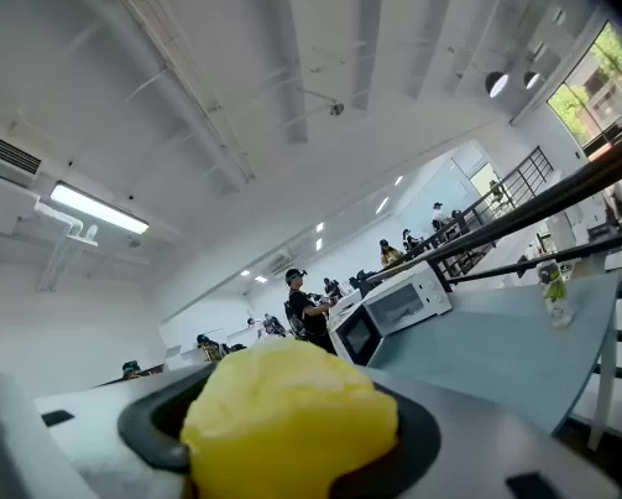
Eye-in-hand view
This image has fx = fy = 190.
<question>From the camera, how far is the surface at (225, 256)?</question>
<answer>Its depth is about 2.68 metres.</answer>
<question>Which one is less deep in the scene, the surface at (239, 117) or the surface at (417, 128)?</question>
<answer>The surface at (239, 117).</answer>
<question>Along the viewing direction, how far away is the surface at (225, 263)?</question>
<answer>Its depth is about 2.66 metres.</answer>
<question>distance from camera to the surface at (273, 172)?</question>
<answer>2.98 metres, roughly.</answer>
<question>Camera distance of the surface at (381, 173)?</question>
<answer>Roughly 3.05 metres.</answer>
